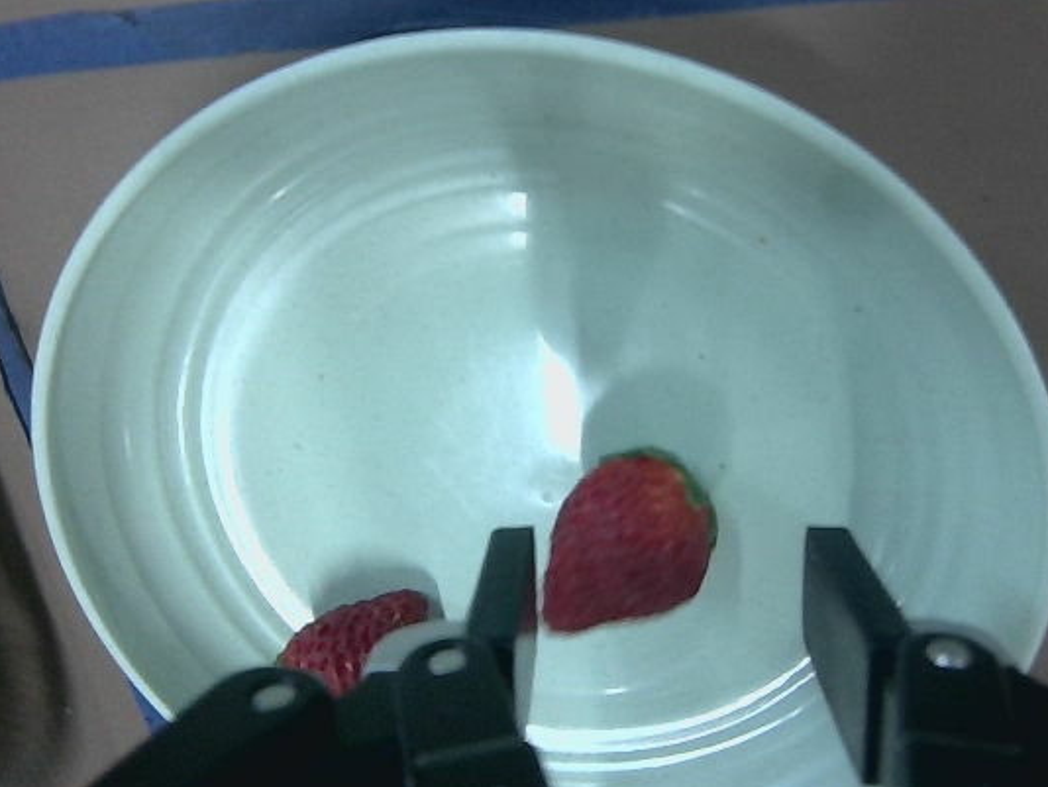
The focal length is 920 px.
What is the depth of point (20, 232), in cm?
19.1
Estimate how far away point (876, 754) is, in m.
0.118
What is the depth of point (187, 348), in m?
0.186
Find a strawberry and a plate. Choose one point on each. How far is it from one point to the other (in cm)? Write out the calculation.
Strawberry: pixel (636, 524), depth ≈ 17.7 cm
Plate: pixel (436, 269), depth ≈ 17.9 cm
Difference in the image plane ≈ 6.3 cm
Depth difference = 17.9 − 17.7 = 0.2 cm
Distance = √(difference in the image plane² + depth difference²) = √(6.3² + 0.2²) = 6.3 cm
